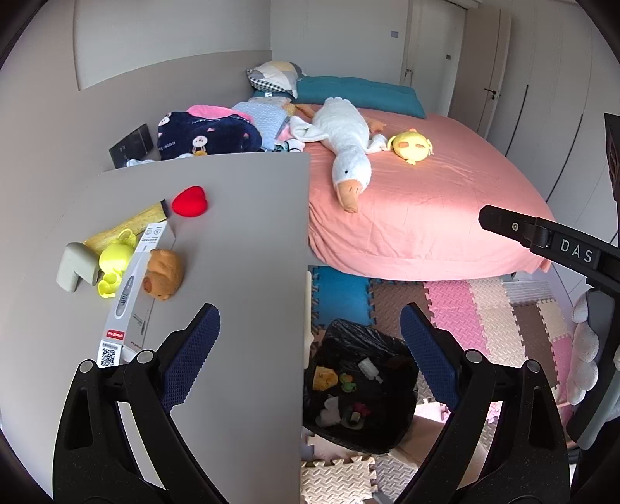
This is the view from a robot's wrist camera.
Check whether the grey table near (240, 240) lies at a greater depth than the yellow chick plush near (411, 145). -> Nope
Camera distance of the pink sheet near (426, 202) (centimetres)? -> Maybe 81.6 centimetres.
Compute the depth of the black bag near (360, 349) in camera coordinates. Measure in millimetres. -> 773 millimetres from the camera.
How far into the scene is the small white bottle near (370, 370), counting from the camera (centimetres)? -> It's roughly 78.4 centimetres from the lens.
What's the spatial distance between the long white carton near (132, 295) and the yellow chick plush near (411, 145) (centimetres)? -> About 113.7 centimetres apart.
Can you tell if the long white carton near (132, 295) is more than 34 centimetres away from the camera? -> Nope
